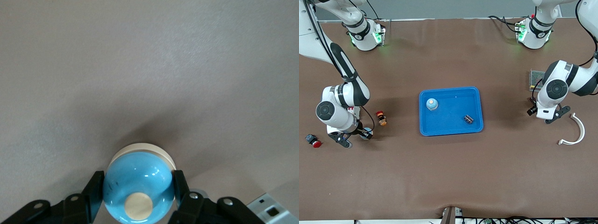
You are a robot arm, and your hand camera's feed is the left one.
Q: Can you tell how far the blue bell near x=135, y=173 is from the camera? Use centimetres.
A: 13.0 centimetres.
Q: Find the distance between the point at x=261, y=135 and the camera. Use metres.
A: 0.162 metres.
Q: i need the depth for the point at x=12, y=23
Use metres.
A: 0.151 metres.
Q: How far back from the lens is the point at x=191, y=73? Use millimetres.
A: 156 millimetres.
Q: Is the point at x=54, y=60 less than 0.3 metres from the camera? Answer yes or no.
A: Yes.
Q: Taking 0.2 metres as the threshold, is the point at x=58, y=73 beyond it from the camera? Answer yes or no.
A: No.
